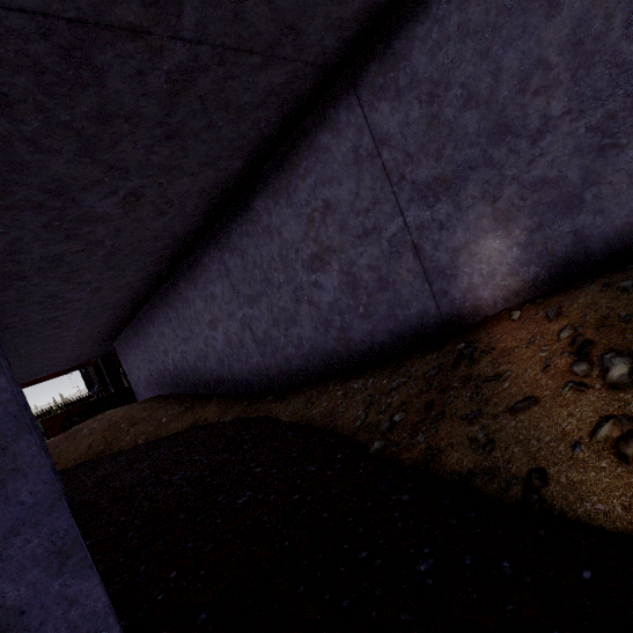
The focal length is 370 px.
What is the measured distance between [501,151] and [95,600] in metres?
3.96

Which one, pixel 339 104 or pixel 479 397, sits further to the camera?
pixel 339 104

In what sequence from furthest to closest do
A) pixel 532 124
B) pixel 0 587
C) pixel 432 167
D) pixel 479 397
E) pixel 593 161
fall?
pixel 432 167, pixel 532 124, pixel 593 161, pixel 479 397, pixel 0 587

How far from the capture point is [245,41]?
10.3 ft

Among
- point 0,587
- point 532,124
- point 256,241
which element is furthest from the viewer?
point 256,241

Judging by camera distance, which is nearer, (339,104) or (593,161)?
(593,161)

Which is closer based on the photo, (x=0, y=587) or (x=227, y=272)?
(x=0, y=587)

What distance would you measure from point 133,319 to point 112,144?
10.3 m

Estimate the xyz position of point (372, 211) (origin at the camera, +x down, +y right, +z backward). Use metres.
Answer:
(-1.19, 0.64, -4.30)

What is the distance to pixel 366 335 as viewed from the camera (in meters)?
4.93

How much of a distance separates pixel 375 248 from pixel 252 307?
3.12 metres

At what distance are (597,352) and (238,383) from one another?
280 inches

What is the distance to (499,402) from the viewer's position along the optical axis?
2.36m

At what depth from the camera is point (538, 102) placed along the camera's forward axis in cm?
291

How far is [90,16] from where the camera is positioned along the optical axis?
2.45 meters

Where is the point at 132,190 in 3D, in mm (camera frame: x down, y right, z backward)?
(-1537, -2262, -4654)

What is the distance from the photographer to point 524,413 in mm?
2104

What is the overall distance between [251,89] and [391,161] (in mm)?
1549

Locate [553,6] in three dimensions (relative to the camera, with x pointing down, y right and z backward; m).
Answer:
(-2.15, 1.65, -2.71)

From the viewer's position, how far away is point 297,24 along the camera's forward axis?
3.19 metres

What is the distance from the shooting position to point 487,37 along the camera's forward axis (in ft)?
9.98

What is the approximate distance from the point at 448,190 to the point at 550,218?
0.93m

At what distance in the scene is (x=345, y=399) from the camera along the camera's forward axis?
4.44 metres
